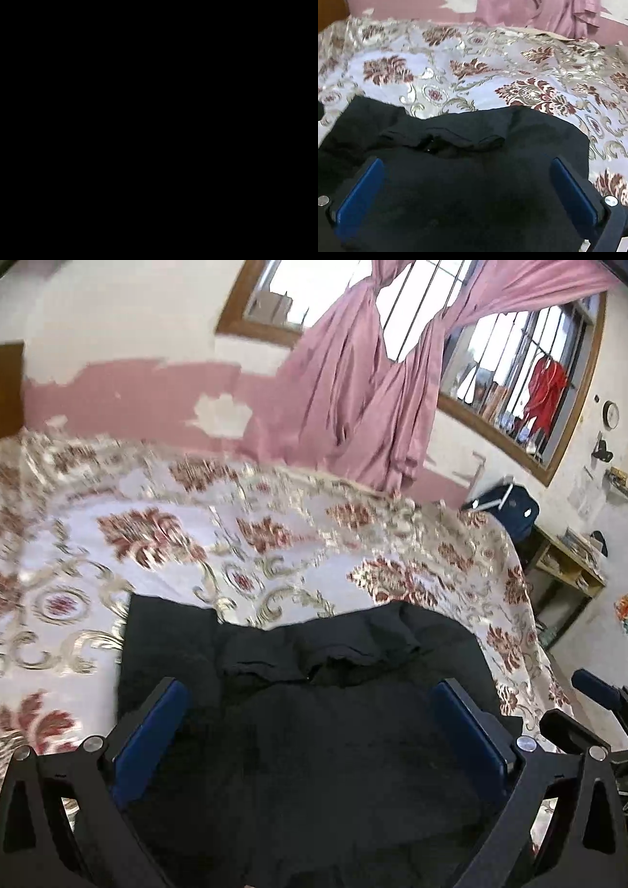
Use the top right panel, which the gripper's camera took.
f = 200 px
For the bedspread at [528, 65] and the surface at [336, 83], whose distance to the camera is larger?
The bedspread at [528, 65]
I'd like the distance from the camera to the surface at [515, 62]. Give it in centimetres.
70.2 centimetres
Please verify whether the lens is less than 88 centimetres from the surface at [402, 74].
Yes
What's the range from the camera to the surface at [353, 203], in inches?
2.9 inches
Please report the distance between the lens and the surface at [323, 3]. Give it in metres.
0.866 metres
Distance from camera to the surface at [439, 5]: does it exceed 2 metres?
No
